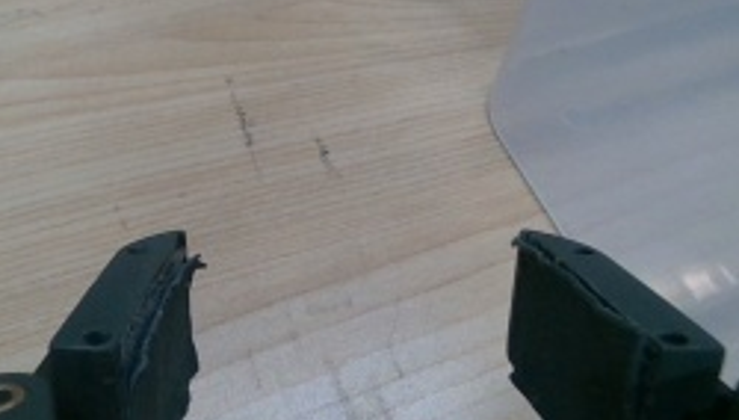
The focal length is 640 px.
Operator: Would you say the spot at pixel (143, 199) sits under 33 cm away from the camera?
Robot: Yes
Operator: Need the farther of the spot at pixel (99, 383) and the spot at pixel (252, 57) from the camera.
Robot: My answer is the spot at pixel (252, 57).
Operator: Estimate the distance from the camera to the spot at pixel (60, 294). A rough figure will do.
Robot: The spot at pixel (60, 294) sits about 16 cm away.
Operator: Say which is more distant from the camera: the spot at pixel (391, 267) or the spot at pixel (702, 391).
Robot: The spot at pixel (391, 267), by depth.
Operator: Range to the spot at pixel (675, 99)? A rough figure will do.
Robot: The camera is 14 cm from the spot at pixel (675, 99).
Operator: Distance between the spot at pixel (252, 57) and the spot at pixel (143, 199) please
A rough figure will do.
Robot: I get 7 cm.
